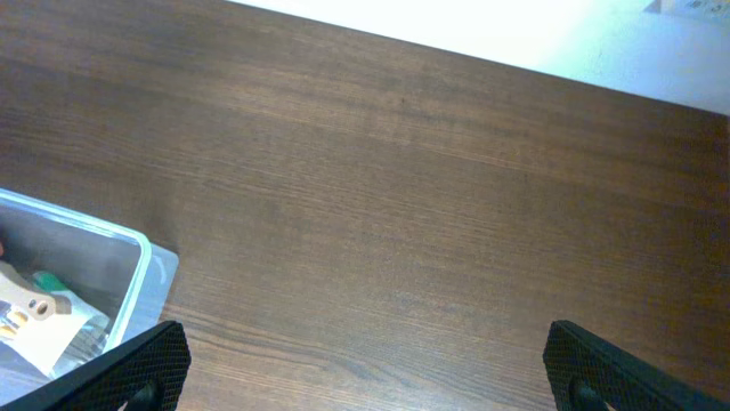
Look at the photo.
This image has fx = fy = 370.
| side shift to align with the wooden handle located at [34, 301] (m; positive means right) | -0.303 |
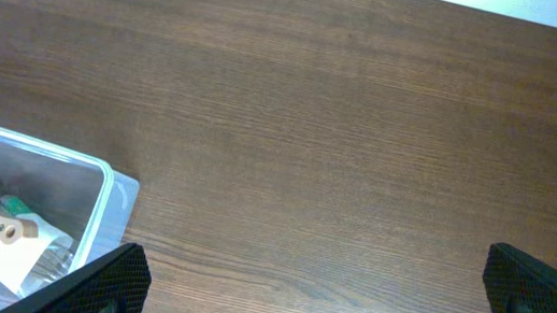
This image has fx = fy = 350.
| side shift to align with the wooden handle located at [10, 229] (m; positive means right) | -0.292 |
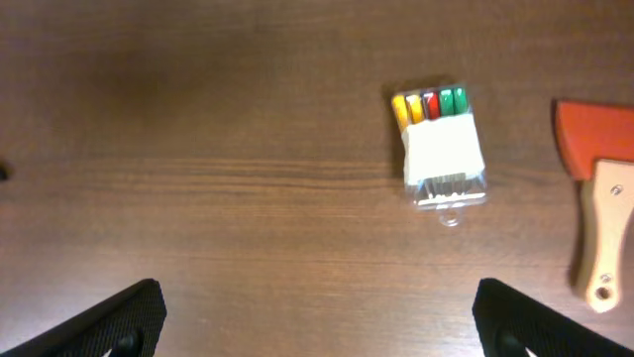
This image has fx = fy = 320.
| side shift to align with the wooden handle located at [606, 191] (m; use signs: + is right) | 0.253 |
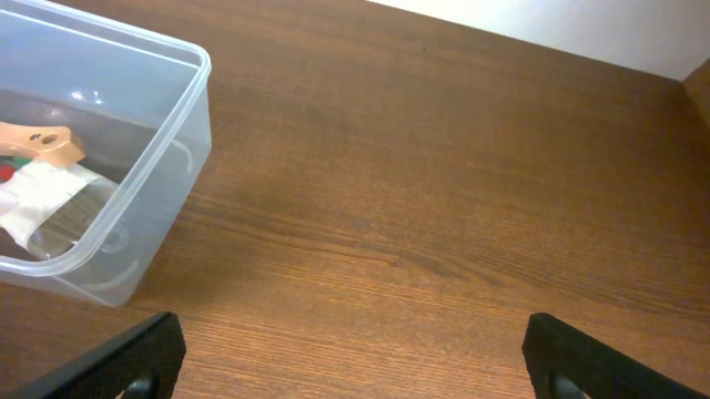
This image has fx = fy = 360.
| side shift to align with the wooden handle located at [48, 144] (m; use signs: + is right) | -0.208 |
